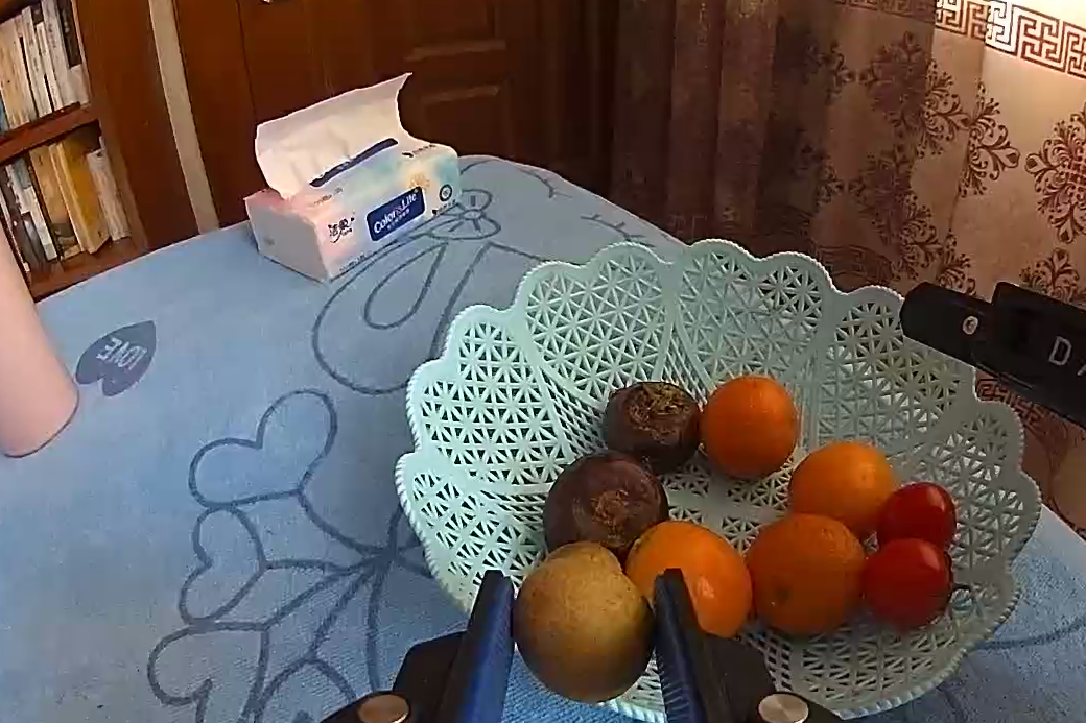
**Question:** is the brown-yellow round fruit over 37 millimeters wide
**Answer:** no

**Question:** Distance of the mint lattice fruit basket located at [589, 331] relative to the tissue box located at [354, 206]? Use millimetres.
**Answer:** 193 millimeters

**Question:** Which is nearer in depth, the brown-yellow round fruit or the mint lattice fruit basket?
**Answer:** the brown-yellow round fruit

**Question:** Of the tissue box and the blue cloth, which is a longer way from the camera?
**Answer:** the tissue box

